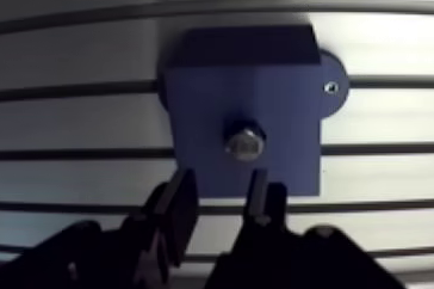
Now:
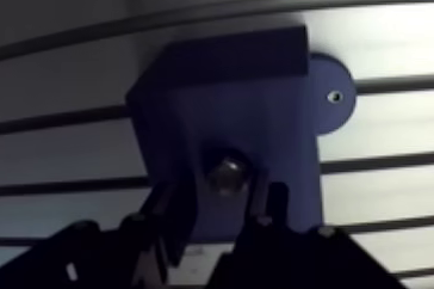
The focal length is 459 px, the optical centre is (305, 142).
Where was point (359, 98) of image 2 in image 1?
[351, 91]
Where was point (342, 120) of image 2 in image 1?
[335, 108]
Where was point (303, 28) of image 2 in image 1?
[310, 26]
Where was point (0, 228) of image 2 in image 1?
[1, 193]
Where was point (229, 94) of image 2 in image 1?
[256, 75]
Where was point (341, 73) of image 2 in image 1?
[338, 68]
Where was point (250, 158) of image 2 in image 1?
[266, 132]
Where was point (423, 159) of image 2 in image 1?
[401, 149]
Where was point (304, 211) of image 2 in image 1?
[307, 179]
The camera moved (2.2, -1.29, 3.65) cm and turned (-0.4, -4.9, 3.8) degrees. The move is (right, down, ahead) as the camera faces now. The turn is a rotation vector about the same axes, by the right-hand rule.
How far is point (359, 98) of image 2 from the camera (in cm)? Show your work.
In image 1: (351, 91)
Lens distortion: small
With the camera's turn undone = (351, 91) rotated by (0.4, 4.9, -3.8) degrees = (387, 83)
Parallax in x = 387 − 359 = 28 px
Pixels from centre = 387 − 305 = 82 px
Depth = (focal length × move right − pixels from centre × move ahead) / parallax = (459 × 2.2 − 82 × 3.65) / 28 = (1009.8 − 299.3) / 28 = 710.5 / 28 = 25.4 cm
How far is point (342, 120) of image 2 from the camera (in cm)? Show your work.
In image 1: (335, 108)
Lens distortion: small
With the camera's turn undone = (335, 108) rotated by (0.4, 4.9, -3.8) degrees = (372, 101)
Parallax in x = 372 − 342 = 30 px
Pixels from centre = 372 − 305 = 67 px
Depth = (focal length × move right − pixels from centre × move ahead) / parallax = (459 × 2.2 − 67 × 3.65) / 30 = (1009.8 − 244.55) / 30 = 765.25 / 30 = 25.5 cm
